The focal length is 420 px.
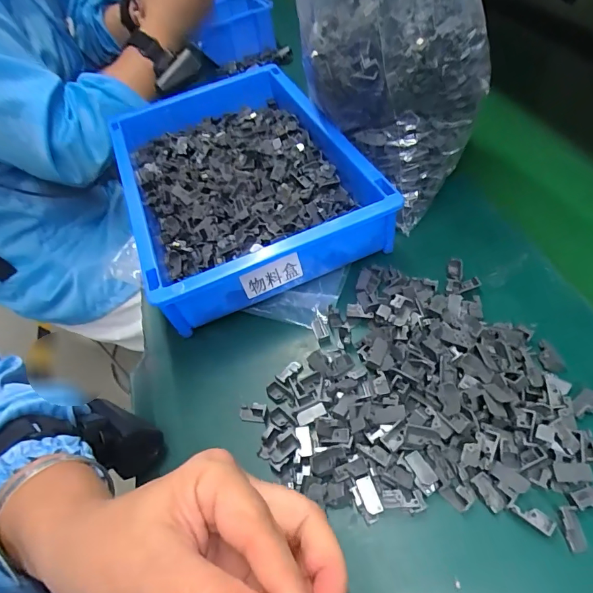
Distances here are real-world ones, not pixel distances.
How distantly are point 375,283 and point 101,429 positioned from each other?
0.23 metres

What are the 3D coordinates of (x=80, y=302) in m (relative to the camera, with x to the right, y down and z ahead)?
(-0.366, 0.010, 0.717)

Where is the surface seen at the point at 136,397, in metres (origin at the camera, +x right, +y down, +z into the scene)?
(-0.130, 0.082, 0.343)

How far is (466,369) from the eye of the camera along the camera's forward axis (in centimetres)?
28.7

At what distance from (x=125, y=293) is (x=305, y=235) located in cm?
48.7

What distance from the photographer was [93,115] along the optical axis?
0.54 m

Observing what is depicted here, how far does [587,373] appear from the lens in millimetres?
287

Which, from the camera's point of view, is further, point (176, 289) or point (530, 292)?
point (530, 292)

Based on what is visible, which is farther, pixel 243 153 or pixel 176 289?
pixel 243 153

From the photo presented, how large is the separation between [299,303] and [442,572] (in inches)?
8.51

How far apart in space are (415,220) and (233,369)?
219 millimetres

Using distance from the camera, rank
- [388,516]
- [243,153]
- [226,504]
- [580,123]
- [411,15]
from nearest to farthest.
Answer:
[226,504], [388,516], [411,15], [243,153], [580,123]

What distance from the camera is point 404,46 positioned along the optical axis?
322 millimetres

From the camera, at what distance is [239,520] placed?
6.28 inches

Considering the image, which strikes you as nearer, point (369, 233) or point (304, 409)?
point (304, 409)

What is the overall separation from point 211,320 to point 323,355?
0.340 feet

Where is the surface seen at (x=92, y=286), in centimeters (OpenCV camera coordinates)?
(-34.5, -1.7, 71.5)

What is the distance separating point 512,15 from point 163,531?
629 millimetres

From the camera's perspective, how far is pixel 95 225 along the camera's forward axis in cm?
72.5

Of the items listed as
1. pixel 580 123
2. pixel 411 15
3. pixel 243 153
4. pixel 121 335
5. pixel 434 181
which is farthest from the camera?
pixel 121 335

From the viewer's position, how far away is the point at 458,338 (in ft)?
0.97

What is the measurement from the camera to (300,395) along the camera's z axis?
1.003 feet

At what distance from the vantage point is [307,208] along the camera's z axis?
0.36 metres
